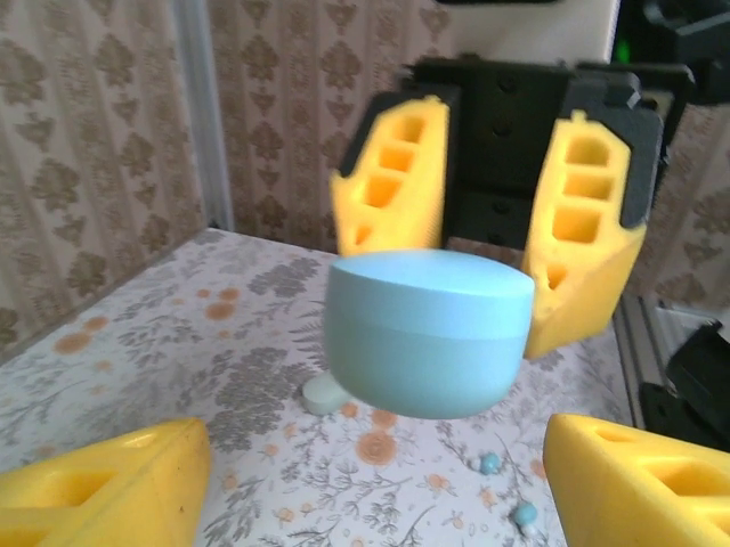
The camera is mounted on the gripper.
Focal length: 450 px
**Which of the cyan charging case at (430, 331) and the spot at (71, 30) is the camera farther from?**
The spot at (71, 30).

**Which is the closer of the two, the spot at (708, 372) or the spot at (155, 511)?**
The spot at (155, 511).

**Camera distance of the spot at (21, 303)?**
About 56.6 centimetres.

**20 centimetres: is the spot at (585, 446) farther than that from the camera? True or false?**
False.

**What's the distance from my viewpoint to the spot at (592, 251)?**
About 10.1 centimetres.

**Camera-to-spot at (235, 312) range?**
About 62.2 centimetres.

